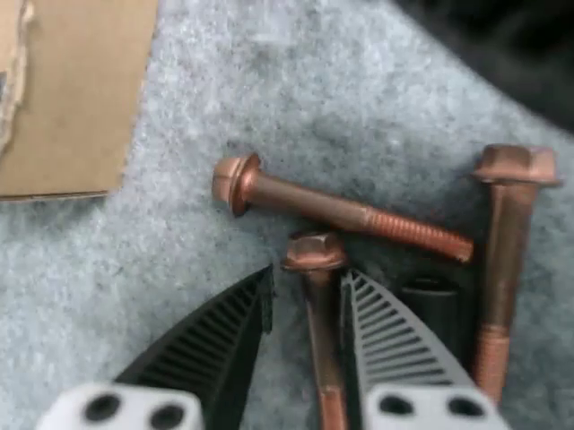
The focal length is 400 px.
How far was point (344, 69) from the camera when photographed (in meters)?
0.12

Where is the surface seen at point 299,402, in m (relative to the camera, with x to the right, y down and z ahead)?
(0.004, 0.061, 0.132)

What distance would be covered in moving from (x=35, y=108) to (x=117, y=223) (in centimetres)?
4.8

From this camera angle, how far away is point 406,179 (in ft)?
0.38

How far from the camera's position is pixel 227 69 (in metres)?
0.13

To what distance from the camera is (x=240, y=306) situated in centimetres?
11.2

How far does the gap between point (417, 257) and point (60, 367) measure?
0.466 ft

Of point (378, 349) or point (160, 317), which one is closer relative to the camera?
point (378, 349)

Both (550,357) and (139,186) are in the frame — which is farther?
(139,186)

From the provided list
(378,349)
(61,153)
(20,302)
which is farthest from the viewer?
(20,302)

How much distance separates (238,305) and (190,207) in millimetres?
42

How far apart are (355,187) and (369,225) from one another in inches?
0.55

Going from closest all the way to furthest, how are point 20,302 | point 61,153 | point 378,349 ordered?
point 378,349 < point 61,153 < point 20,302

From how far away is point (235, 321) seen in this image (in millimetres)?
107

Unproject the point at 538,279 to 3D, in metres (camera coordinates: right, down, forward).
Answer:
(0.067, 0.017, 0.108)

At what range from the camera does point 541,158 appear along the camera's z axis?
102 millimetres

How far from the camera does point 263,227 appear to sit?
130mm

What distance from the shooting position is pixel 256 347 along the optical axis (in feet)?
0.40

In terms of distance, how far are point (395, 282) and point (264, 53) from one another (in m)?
0.08

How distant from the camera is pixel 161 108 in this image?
13.7 centimetres

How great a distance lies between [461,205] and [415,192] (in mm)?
13

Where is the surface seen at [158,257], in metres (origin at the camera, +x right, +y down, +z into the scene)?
(-0.045, 0.015, 0.143)

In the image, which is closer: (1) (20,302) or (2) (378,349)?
(2) (378,349)
